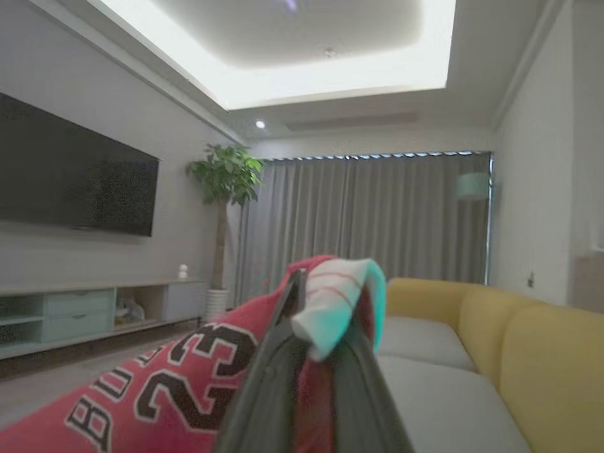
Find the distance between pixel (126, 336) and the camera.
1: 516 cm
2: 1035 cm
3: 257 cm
3
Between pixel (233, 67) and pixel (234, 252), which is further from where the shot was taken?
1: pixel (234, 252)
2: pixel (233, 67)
1
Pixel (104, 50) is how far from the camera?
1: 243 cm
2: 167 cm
1
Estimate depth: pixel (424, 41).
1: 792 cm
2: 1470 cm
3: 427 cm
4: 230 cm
4
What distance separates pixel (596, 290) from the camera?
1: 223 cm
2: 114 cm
2
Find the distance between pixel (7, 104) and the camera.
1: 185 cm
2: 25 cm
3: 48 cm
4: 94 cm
1
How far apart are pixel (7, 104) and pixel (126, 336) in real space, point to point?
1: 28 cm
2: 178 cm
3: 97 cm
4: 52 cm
2
